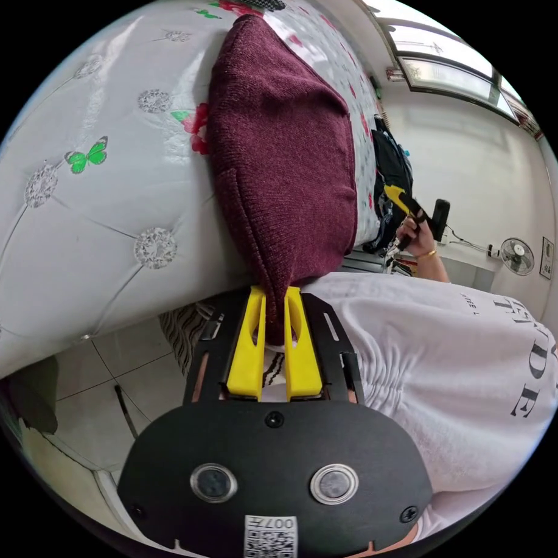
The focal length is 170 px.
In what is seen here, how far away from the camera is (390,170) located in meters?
0.86

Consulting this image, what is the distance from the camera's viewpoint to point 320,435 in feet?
0.13

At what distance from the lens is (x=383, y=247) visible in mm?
1054

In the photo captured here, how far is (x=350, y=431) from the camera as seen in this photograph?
0.04m

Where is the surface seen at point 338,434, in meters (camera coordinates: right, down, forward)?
(0.019, 0.049, 0.039)

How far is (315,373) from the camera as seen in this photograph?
66mm

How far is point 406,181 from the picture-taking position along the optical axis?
2.888ft

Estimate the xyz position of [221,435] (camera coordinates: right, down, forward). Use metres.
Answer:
(-0.018, 0.049, 0.038)

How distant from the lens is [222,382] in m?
0.06

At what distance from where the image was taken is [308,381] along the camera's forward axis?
63 millimetres

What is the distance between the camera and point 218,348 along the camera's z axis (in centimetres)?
7.3
